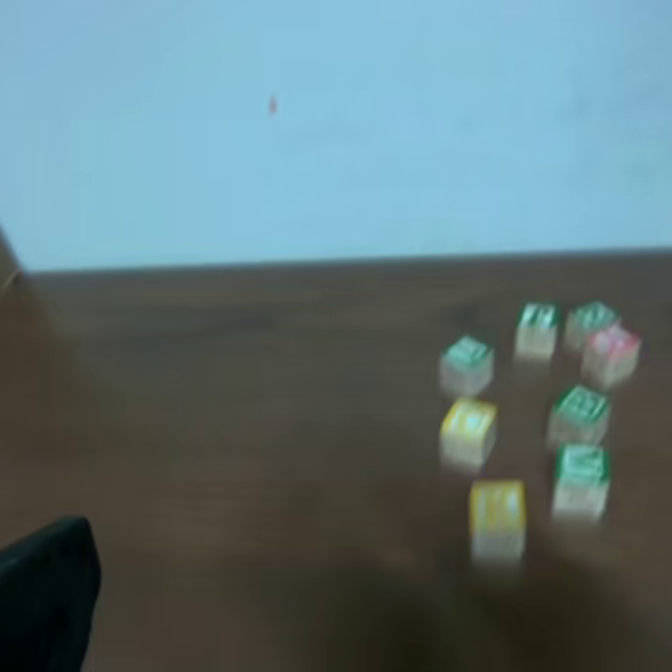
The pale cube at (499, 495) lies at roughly 36.1 centimeters from the camera.
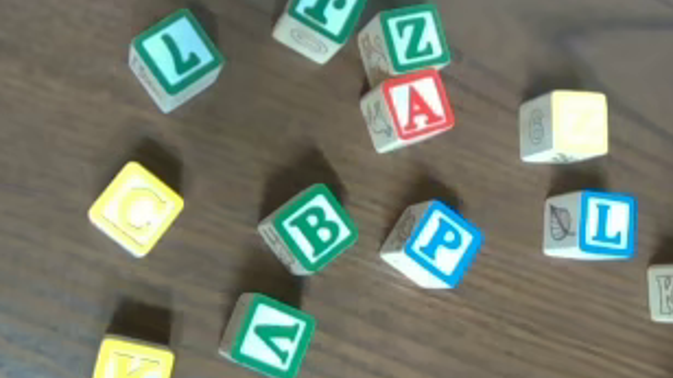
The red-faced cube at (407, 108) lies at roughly 32.5 centimeters from the camera.
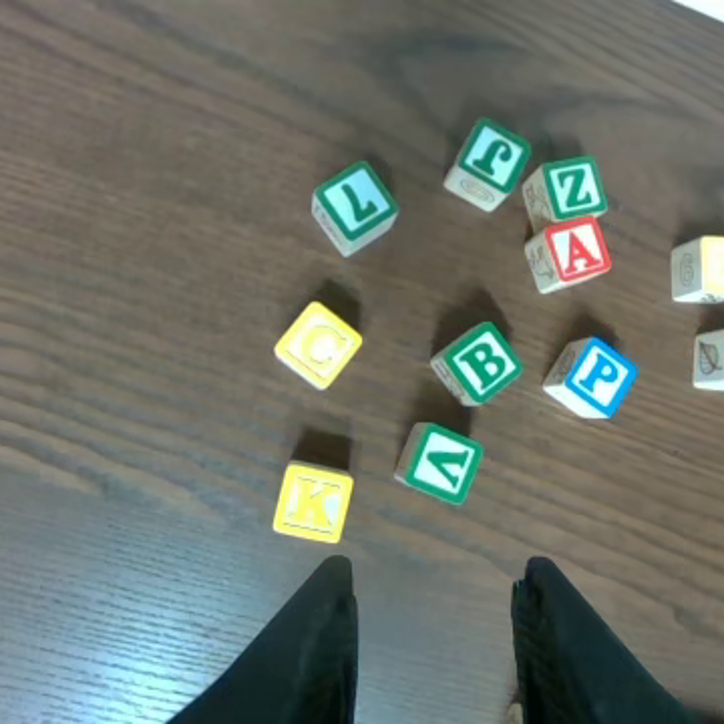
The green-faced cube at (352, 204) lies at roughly 30.4 centimeters from the camera.
